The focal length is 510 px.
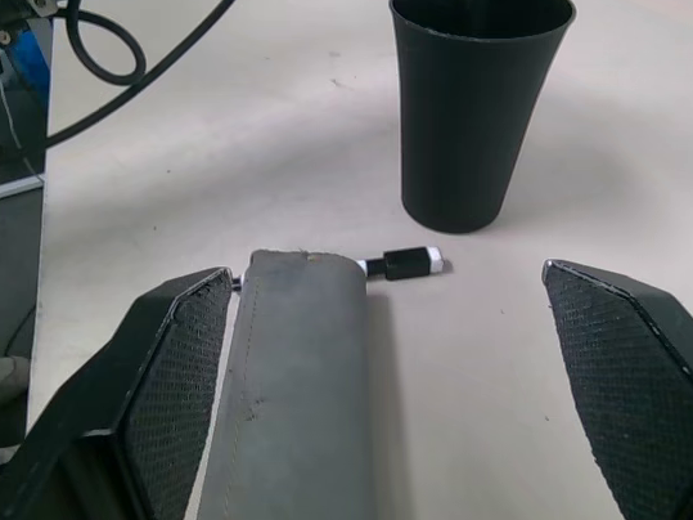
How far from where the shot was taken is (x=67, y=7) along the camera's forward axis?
0.769 ft

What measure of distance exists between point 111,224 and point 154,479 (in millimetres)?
232

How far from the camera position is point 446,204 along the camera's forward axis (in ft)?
0.82

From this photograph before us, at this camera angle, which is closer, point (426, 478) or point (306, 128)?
point (426, 478)

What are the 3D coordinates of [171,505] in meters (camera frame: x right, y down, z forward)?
(-0.024, 0.034, 0.070)

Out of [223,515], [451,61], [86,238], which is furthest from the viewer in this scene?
[86,238]

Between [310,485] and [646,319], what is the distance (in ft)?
0.35

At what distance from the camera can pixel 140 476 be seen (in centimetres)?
6.2

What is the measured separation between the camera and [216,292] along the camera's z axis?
9.7cm

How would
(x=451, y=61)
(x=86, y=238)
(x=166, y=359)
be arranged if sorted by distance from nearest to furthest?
1. (x=166, y=359)
2. (x=451, y=61)
3. (x=86, y=238)

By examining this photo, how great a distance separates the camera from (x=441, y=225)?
0.854 feet

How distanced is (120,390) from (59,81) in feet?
1.32

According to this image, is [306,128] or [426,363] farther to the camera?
[306,128]

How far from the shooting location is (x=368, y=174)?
11.73 inches

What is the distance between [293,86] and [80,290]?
8.50 inches

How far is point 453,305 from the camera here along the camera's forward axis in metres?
0.23

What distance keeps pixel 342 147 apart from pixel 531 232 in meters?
0.13

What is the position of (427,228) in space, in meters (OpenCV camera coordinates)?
(0.042, -0.016, 0.265)

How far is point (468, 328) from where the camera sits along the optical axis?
0.22 metres

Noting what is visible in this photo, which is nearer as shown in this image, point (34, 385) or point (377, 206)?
point (34, 385)

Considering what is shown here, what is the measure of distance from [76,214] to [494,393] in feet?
0.77

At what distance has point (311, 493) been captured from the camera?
0.474 ft

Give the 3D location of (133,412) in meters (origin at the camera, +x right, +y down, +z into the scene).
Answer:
(-0.026, 0.018, 0.060)
